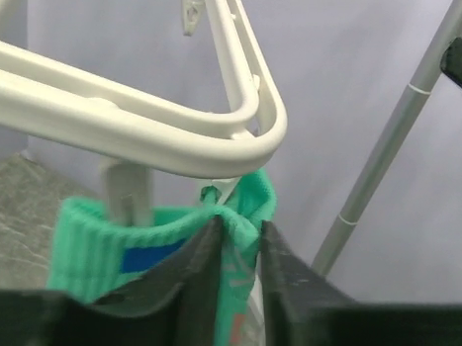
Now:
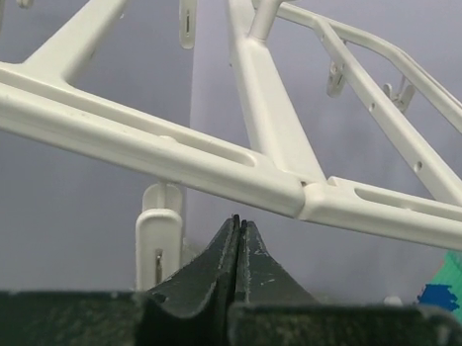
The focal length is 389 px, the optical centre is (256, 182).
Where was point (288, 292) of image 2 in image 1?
on the gripper
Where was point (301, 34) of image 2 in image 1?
out of view
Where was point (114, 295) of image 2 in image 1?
on the gripper
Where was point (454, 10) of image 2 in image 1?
out of view
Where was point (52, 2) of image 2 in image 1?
out of view
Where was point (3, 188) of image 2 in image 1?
out of view
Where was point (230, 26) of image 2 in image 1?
out of view
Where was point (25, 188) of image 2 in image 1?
out of view
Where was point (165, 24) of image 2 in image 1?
out of view
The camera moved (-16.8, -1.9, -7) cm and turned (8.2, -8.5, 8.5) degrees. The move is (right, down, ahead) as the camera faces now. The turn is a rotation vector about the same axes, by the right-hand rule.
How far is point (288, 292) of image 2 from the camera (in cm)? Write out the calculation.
Same point in image 1: it moves with the camera, so can't triangulate
Estimated depth ≈ 8.0 cm
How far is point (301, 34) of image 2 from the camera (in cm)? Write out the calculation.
Same point in image 1: out of view, so can't triangulate
Estimated depth ≈ 61.9 cm
